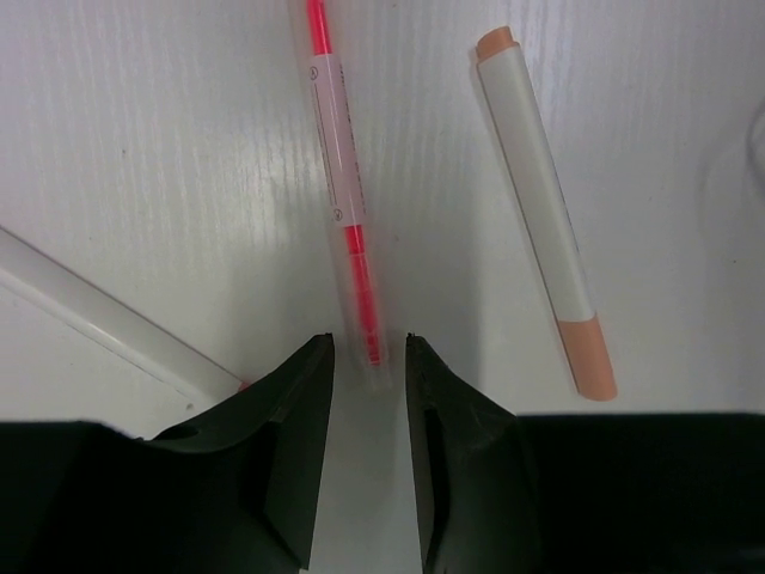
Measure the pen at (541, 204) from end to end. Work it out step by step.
Physical span ≈ 12.3 cm
Endpoints: (492, 32), (597, 399)
Span in pixels = sqrt((597 - 492)^2 + (399 - 32)^2) = 382 px
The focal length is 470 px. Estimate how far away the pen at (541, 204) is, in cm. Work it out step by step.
Distance = focal length * physical span / span in pixels = 470 * 12.3 / 382 = 15.1 cm
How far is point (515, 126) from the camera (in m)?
0.14
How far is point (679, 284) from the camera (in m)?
0.16
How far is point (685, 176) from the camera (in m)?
0.15
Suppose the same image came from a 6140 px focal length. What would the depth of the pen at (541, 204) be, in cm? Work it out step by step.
Distance = focal length * physical span / span in pixels = 6140 * 12.3 / 382 = 197.7 cm
